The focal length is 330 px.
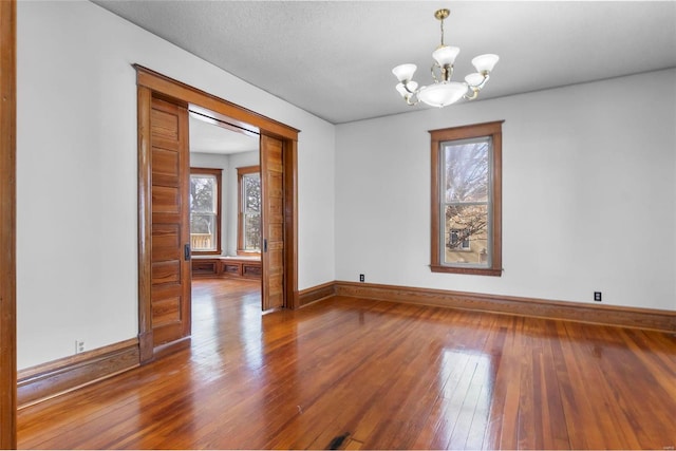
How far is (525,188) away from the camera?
4.38 m

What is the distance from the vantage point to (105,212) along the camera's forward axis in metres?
2.63

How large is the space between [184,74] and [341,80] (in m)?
1.77

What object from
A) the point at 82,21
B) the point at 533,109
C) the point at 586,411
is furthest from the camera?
the point at 533,109

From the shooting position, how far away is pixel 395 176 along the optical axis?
5.29 m

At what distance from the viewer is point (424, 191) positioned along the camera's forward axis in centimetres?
505

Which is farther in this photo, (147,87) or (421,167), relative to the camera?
(421,167)

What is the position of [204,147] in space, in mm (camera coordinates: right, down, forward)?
(-2997, -1753, 7391)

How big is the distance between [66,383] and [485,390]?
9.86ft

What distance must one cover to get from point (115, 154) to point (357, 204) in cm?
362

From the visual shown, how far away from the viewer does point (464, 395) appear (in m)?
2.32

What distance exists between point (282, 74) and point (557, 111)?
3.46m

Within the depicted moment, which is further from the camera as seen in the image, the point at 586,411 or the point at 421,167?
the point at 421,167

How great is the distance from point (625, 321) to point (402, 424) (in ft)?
11.5

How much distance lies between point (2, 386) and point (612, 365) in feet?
12.7

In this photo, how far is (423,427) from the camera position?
1.95 m

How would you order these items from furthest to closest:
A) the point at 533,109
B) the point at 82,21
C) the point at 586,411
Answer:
the point at 533,109, the point at 82,21, the point at 586,411

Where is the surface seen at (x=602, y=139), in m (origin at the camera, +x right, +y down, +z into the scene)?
(3.18, -1.03, 3.96)

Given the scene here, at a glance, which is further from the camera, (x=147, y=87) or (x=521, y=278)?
(x=521, y=278)

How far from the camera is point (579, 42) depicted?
3.14 meters

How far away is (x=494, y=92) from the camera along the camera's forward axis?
4.33 meters

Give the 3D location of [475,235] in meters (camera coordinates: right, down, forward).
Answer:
(1.99, 0.14, 4.77)

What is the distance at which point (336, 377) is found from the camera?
8.54 feet
